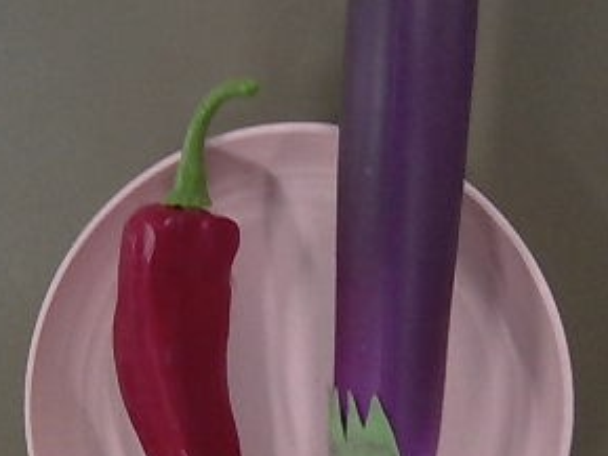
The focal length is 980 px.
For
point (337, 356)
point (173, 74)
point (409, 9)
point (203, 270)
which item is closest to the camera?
point (409, 9)

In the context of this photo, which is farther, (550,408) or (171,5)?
(171,5)

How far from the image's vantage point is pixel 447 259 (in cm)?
29.2

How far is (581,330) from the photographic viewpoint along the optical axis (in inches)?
12.84

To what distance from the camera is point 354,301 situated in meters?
0.301

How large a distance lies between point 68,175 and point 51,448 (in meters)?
0.114

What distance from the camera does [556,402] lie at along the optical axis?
31.4 centimetres

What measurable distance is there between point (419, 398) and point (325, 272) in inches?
2.97

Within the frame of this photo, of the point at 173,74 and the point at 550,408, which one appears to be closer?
the point at 550,408

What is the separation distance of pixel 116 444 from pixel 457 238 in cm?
15.8

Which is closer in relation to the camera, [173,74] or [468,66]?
[468,66]

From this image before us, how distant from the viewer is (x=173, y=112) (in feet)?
1.279

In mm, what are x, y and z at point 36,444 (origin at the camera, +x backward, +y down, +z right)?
(-350, 79, -98)

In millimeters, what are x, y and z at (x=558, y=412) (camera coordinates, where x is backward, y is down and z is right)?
(-313, 60, 82)

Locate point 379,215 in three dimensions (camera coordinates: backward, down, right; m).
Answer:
(-0.291, -0.004, 0.022)

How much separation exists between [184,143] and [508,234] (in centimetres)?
11.9

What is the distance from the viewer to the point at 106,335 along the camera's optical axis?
36.1 cm

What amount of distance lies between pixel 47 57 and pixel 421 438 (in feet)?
0.754

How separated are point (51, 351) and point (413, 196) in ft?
0.498

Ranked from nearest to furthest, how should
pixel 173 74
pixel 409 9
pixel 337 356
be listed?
pixel 409 9
pixel 337 356
pixel 173 74

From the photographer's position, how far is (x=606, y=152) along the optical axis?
334 millimetres

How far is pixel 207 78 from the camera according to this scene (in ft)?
1.269

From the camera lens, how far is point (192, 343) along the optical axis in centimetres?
32.7
